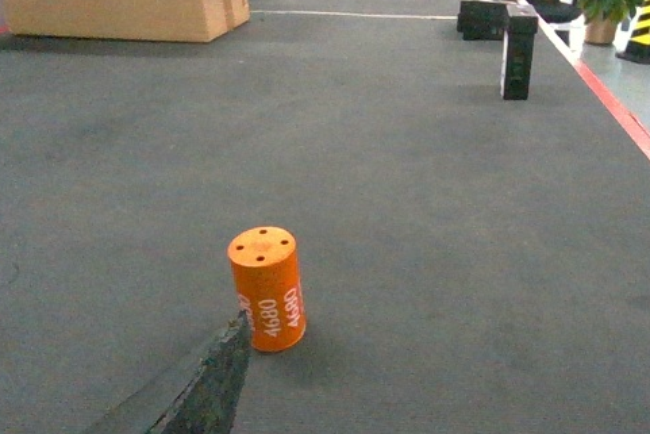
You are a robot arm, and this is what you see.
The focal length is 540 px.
teleop here, will the orange cap fit between the pads at 4 inches open? Answer in JSON.
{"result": true}
Guess the length of the orange cap. Use inches. Answer in JSON.
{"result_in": 3.5}
